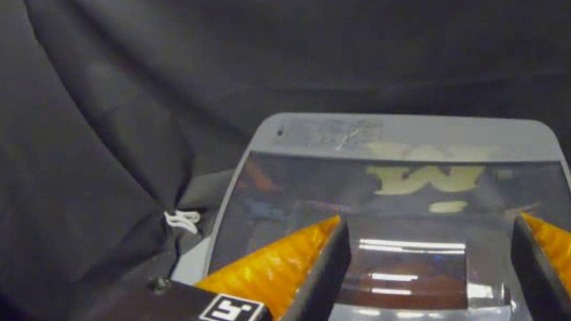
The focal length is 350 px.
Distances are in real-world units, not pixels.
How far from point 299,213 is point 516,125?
0.769 ft

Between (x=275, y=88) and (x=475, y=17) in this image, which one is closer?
(x=475, y=17)

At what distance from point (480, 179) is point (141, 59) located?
750 mm

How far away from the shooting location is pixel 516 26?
453 millimetres

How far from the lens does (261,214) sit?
1.110 feet

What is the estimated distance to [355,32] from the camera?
0.555m

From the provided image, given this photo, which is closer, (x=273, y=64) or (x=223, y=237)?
(x=223, y=237)

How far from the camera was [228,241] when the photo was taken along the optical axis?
1.073ft

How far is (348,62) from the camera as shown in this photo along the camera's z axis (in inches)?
24.07

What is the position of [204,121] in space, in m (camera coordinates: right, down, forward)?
(-0.210, -0.097, 0.863)

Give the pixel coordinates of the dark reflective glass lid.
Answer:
(408,197)

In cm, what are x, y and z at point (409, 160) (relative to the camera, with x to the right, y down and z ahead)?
(11.4, 0.1, 31.0)

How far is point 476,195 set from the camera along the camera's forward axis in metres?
0.277

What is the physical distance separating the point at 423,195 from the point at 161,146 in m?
0.860

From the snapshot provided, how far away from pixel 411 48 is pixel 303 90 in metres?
0.242

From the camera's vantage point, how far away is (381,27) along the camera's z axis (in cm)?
53.2

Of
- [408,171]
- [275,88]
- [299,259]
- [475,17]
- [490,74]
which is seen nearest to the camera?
[299,259]

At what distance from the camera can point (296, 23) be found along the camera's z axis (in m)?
0.569
